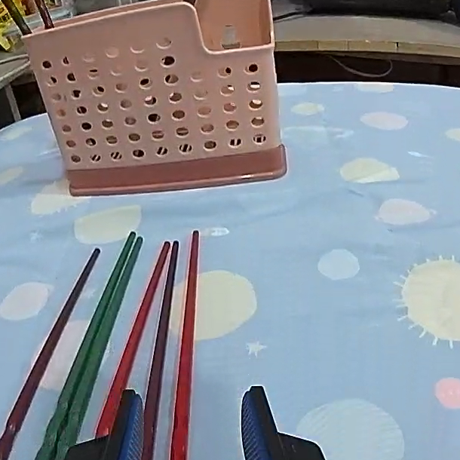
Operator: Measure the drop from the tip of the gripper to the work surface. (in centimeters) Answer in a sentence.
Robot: To bring its tips level with the work surface, the hand must descend 7.1 centimeters.
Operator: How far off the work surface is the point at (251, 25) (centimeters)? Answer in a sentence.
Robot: Measured up from the work surface, the point at (251, 25) is at 11.1 centimeters.
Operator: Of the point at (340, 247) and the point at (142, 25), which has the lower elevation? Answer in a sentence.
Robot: The one that's lower is the point at (340, 247).
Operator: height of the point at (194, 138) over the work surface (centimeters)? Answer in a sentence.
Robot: Relative to the work surface, the height of the point at (194, 138) is 3.9 centimeters.
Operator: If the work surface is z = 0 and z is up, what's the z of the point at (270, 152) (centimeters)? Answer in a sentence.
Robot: Measured up from the work surface, the point at (270, 152) is at 1.8 centimeters.
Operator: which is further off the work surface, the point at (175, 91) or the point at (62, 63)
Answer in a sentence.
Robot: Of the point at (175, 91) and the point at (62, 63), the point at (62, 63) is higher.
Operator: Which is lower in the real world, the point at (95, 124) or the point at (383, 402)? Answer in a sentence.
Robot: The one that's lower is the point at (383, 402).
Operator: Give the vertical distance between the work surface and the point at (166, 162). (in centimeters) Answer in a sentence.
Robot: Measured up from the work surface, the point at (166, 162) is at 2.2 centimeters.
